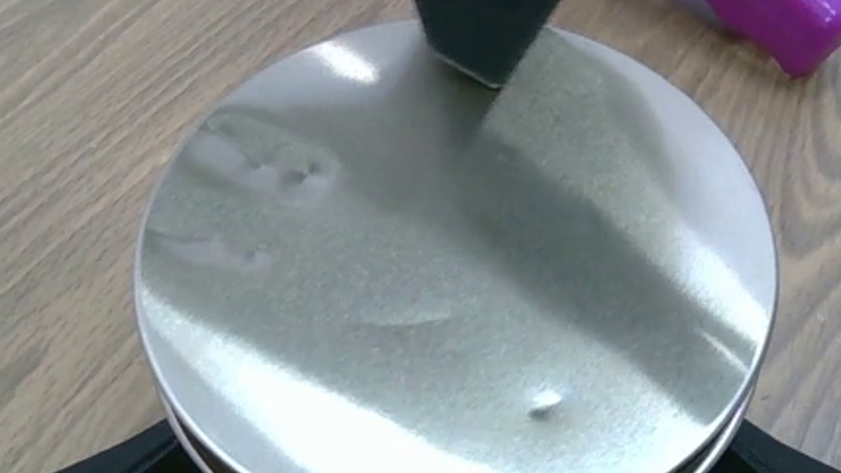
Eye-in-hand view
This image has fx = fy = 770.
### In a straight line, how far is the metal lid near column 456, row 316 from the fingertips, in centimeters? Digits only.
6.1

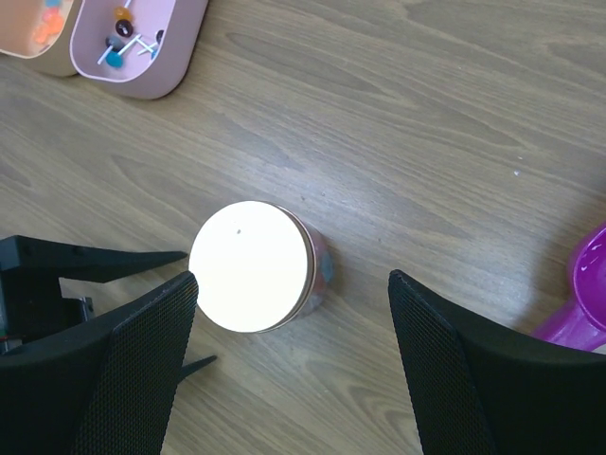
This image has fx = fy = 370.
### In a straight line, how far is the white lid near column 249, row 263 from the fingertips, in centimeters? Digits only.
8.5

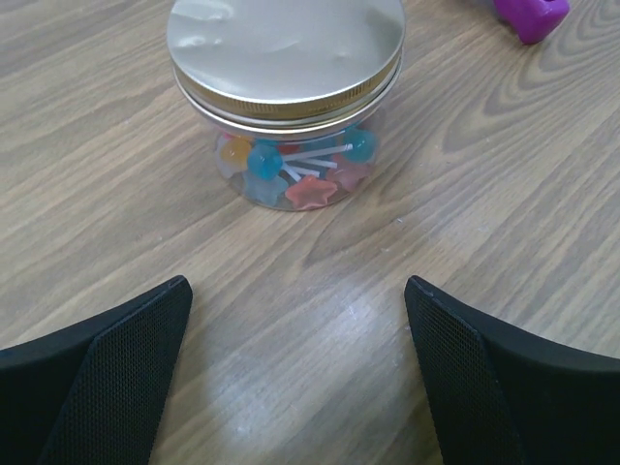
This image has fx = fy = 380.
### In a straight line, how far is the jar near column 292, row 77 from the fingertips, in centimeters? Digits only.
7.6

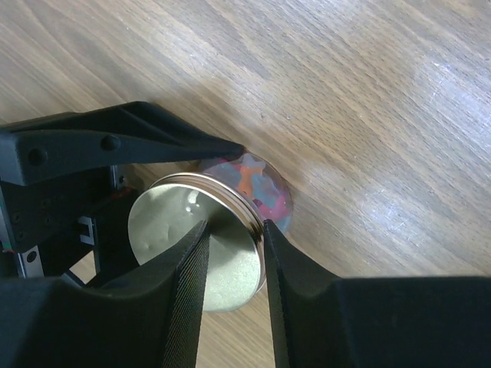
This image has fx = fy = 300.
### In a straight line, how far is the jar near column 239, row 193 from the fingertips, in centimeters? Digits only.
1.6

